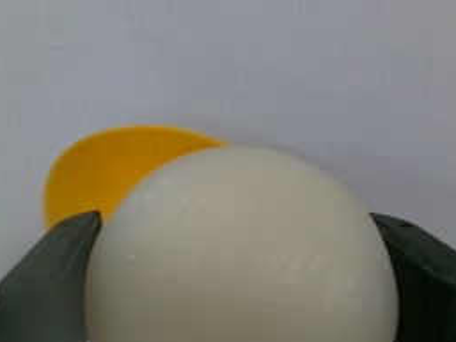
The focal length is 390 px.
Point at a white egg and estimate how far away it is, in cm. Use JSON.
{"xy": [242, 293], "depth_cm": 7.0}
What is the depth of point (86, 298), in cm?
8.2
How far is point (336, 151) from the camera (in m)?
0.195
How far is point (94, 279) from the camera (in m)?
0.080
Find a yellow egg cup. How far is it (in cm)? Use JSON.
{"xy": [103, 163], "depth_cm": 15.6}
